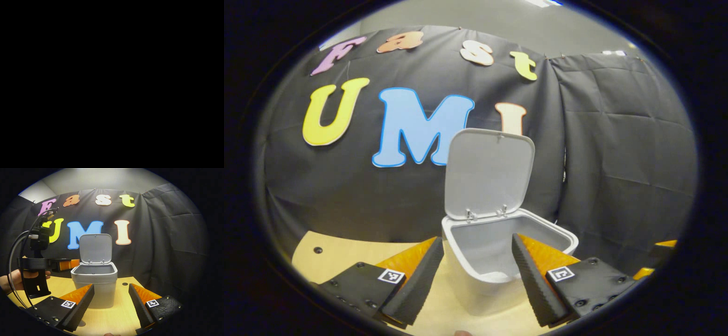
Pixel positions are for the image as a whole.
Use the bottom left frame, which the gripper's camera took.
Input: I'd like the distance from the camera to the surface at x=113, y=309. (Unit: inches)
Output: approx. 11.9 in
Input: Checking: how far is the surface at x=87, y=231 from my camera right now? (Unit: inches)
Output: approx. 25.3 in
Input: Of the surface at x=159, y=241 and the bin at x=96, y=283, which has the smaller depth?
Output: the bin at x=96, y=283
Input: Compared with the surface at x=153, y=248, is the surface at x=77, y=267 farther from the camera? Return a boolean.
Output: false
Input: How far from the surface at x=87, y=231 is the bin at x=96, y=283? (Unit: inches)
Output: approx. 21.7 in
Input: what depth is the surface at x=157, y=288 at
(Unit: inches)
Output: approx. 25.3 in
